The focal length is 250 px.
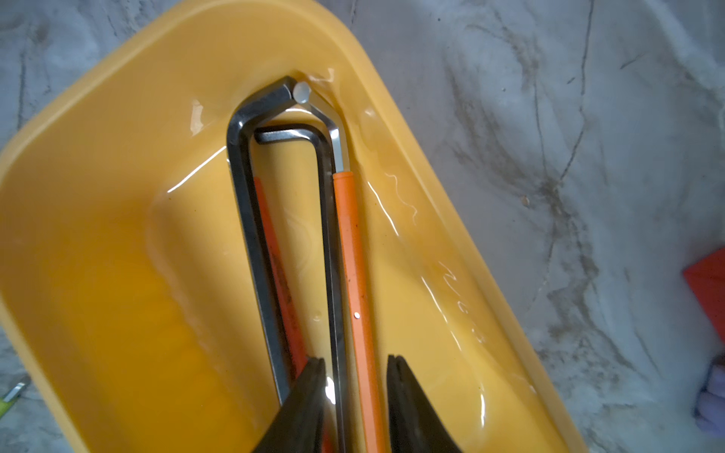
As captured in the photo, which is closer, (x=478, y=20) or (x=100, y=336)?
(x=100, y=336)

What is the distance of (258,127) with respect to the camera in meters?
0.14

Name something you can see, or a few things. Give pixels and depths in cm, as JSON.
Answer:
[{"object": "thick black steel key", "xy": [251, 236], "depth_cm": 13.0}, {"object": "orange-sleeved key", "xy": [357, 275], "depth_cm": 13.6}, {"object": "thinner black key", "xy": [328, 220], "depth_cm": 13.6}]

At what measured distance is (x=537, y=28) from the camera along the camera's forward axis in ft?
0.45

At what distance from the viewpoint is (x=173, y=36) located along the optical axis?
0.283 ft

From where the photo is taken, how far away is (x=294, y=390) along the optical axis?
7.5cm

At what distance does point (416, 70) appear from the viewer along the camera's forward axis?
0.14 meters

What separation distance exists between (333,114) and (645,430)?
0.789 ft

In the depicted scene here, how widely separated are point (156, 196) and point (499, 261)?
7.87 inches

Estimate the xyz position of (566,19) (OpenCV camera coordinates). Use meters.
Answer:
(0.112, -0.102, 0.135)

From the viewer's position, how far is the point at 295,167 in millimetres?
146

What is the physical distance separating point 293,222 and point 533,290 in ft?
0.47

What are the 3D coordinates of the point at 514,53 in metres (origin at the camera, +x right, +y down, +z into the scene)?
(0.085, -0.087, 0.138)

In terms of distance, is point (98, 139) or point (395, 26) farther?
point (395, 26)

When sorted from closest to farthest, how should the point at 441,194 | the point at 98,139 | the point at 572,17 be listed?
the point at 441,194 < the point at 98,139 < the point at 572,17

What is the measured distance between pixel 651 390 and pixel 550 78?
0.566 ft

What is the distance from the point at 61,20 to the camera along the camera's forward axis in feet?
0.52

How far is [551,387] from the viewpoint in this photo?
0.08m
